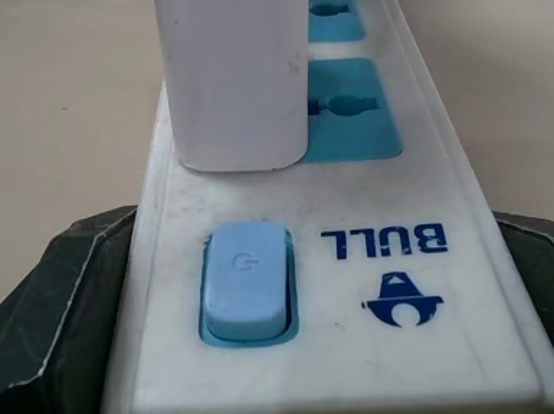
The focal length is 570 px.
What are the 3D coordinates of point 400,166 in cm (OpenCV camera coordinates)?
(2.0, -0.7, 9.0)

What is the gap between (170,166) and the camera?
9.4 cm

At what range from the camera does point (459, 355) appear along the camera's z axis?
69 millimetres

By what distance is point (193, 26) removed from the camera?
0.248ft

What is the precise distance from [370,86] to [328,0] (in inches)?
1.57

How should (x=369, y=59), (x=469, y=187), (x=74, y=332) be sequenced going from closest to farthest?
(x=74, y=332) < (x=469, y=187) < (x=369, y=59)

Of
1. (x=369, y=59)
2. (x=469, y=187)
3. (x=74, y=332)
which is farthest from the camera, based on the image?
(x=369, y=59)

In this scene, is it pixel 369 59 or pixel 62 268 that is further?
pixel 369 59

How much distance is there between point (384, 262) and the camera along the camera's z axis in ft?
0.254

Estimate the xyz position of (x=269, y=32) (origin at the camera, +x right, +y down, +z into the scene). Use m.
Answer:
(-0.001, -0.024, 0.077)

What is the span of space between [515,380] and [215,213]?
1.78 inches

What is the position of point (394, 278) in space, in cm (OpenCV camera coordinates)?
(1.5, 0.9, 7.6)

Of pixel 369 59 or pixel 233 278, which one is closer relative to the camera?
pixel 233 278

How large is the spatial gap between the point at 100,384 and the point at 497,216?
0.064m

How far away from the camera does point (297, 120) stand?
0.286ft

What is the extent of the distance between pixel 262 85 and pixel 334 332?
0.036m

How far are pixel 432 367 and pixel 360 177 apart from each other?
32 mm

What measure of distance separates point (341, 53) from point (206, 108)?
0.147ft

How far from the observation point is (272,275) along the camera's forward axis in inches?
2.88

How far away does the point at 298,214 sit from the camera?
0.084 meters

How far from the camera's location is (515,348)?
0.227 feet

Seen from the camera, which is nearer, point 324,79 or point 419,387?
point 419,387

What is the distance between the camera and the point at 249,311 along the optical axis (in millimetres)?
69
